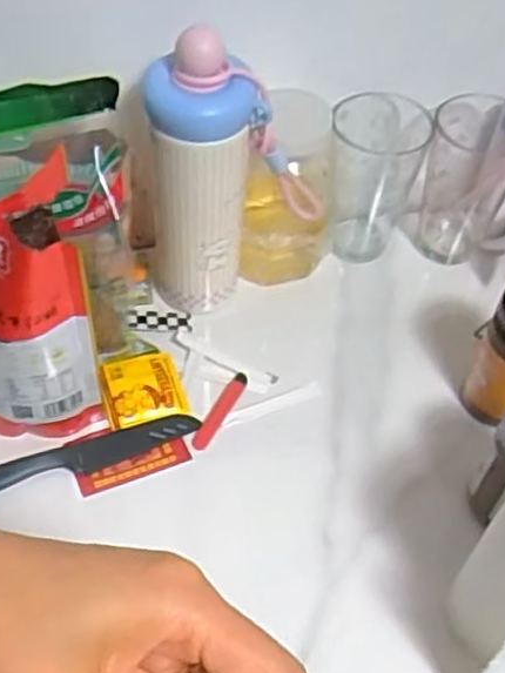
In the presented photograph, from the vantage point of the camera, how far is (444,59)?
28.25 inches

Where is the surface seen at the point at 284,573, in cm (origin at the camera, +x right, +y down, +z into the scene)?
(2.3, 16.9, 56.0)

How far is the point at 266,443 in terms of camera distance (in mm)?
631

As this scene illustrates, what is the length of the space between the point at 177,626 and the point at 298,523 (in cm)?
38.4

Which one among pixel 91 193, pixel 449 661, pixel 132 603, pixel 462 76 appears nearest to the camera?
pixel 132 603

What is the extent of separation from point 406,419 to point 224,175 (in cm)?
23.9

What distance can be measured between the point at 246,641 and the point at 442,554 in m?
0.386

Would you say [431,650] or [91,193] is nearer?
[431,650]

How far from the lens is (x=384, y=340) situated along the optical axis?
2.317ft

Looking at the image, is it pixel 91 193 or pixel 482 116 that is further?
pixel 482 116

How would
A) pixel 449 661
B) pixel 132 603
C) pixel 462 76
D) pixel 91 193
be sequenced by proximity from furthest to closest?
pixel 462 76, pixel 91 193, pixel 449 661, pixel 132 603

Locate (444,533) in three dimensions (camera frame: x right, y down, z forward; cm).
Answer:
(13.9, 14.3, 57.9)

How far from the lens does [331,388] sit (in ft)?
2.199

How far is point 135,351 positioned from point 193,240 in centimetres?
10.3

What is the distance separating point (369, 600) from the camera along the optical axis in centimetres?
54.9

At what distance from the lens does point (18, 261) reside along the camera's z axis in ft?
1.602

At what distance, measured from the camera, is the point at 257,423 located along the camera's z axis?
64.2 cm

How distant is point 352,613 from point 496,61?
18.74 inches

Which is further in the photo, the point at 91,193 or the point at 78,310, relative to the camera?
the point at 91,193

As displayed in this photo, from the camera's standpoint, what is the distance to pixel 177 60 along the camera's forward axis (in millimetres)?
576

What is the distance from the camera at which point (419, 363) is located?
2.263 feet

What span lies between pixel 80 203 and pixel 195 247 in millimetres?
96

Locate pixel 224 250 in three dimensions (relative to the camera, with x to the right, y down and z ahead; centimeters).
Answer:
(-2.3, -6.9, 66.6)
